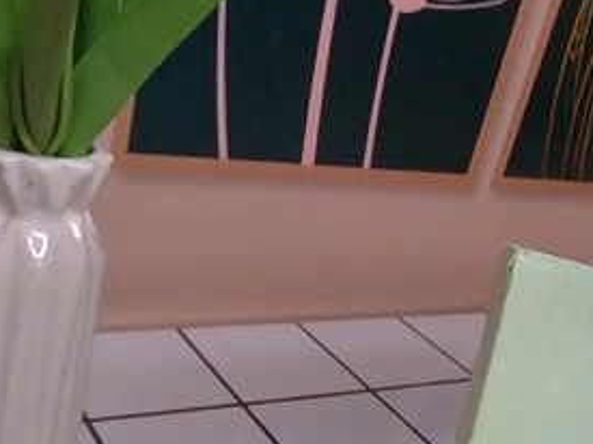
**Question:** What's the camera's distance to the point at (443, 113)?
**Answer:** The point at (443, 113) is at a depth of 69.8 centimetres.

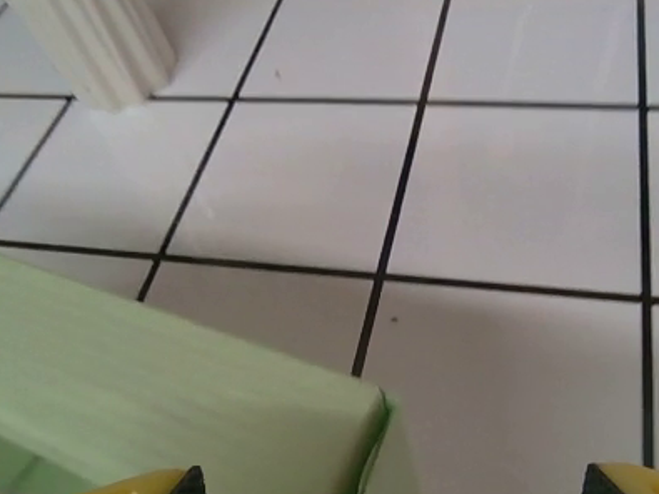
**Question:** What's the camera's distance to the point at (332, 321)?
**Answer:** The point at (332, 321) is at a depth of 25.4 centimetres.

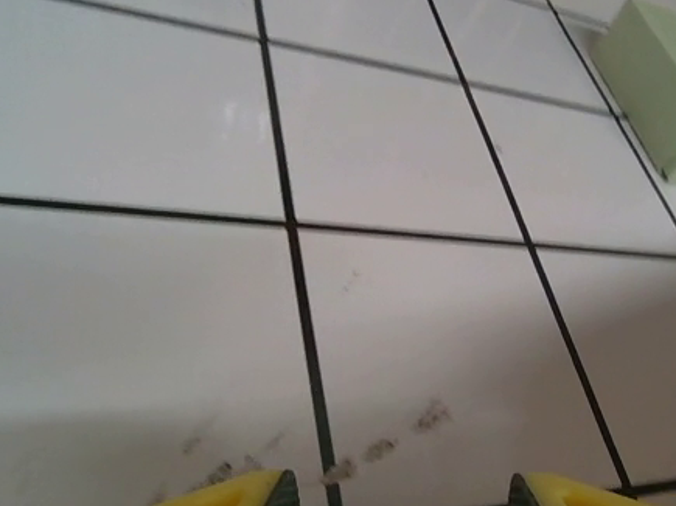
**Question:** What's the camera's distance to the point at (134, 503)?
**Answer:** The point at (134, 503) is at a depth of 14.3 centimetres.

